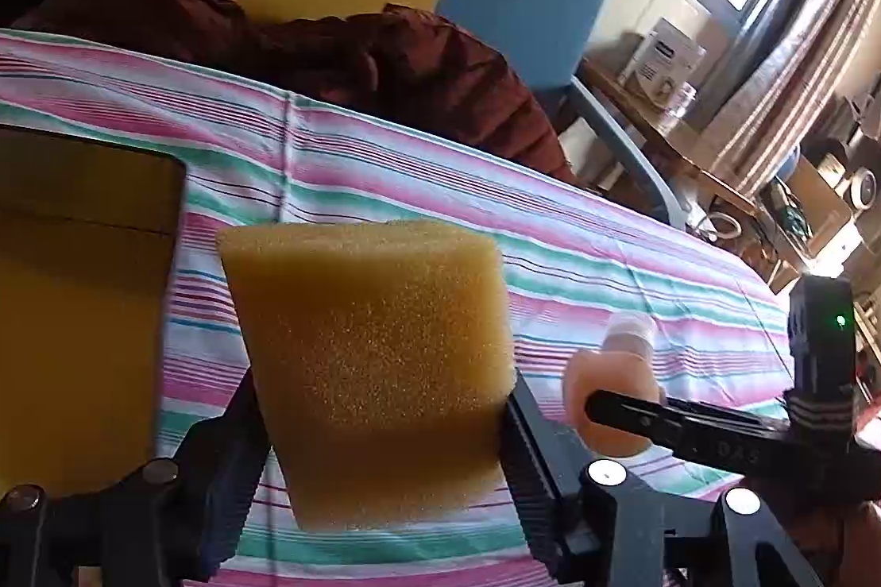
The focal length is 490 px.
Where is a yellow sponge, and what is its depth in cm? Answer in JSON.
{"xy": [376, 331], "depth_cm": 9.0}
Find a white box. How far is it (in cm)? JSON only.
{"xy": [672, 55], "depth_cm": 108.3}
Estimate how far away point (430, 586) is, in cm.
16.5
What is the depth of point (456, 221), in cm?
37.5
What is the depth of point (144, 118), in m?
0.297
